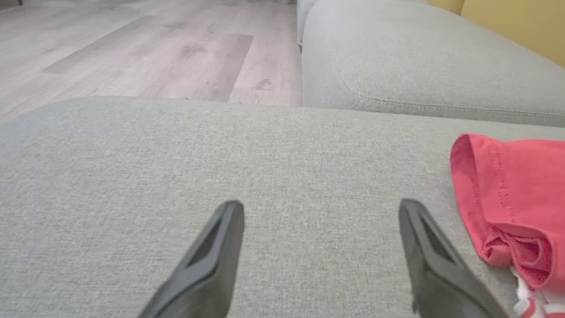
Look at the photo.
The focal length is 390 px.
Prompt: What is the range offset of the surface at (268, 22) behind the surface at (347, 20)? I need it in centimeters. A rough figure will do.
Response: approx. 168cm

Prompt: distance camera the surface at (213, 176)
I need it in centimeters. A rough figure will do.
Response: approx. 28cm

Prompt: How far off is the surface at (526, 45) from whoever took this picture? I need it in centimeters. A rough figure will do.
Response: approx. 104cm

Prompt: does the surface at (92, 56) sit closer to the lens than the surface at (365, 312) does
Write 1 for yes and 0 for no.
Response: 0

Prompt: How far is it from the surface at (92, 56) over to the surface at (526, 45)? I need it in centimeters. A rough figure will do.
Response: approx. 167cm

